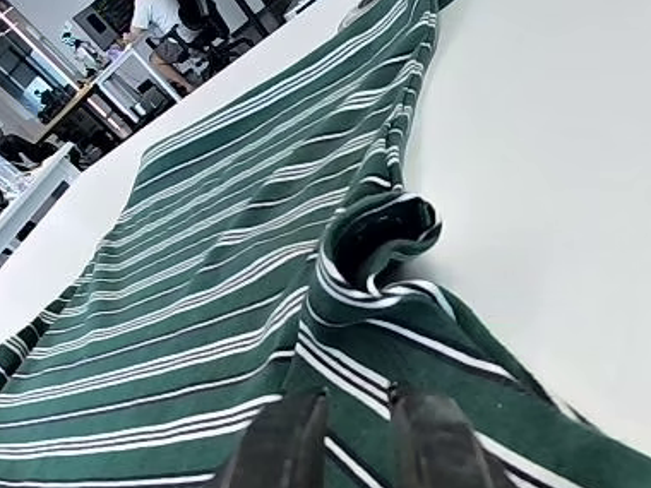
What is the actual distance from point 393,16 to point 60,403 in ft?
1.01

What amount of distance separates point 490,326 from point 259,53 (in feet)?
1.68

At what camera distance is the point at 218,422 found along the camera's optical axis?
0.18 meters

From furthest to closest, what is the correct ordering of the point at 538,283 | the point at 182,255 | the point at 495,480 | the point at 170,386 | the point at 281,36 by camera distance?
1. the point at 281,36
2. the point at 182,255
3. the point at 170,386
4. the point at 538,283
5. the point at 495,480

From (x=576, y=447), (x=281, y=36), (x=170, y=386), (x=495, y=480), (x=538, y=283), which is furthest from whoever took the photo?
(x=281, y=36)

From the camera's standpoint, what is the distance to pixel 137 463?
0.642ft

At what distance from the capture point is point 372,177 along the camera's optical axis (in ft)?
0.74

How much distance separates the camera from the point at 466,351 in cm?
13.1

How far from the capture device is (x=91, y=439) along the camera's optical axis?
234mm

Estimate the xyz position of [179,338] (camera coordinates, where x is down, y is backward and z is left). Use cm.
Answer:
(4.4, -24.6, 6.8)

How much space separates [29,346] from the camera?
1.296 feet

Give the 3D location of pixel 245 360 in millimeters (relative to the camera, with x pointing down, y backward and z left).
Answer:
(44, -194, 30)

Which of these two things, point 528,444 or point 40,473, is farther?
point 40,473

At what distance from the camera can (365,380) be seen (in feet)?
0.47

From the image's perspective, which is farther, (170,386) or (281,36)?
(281,36)

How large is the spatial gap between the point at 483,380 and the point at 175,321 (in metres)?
0.18

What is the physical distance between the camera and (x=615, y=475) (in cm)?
8.7

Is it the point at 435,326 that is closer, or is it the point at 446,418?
the point at 446,418

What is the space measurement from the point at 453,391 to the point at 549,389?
0.93 inches

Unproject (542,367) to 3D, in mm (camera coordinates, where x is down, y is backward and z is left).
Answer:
(29, -117, -51)

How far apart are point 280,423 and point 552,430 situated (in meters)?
0.06

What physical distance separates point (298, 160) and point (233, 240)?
0.06m

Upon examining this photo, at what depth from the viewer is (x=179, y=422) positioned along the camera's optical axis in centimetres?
19.6
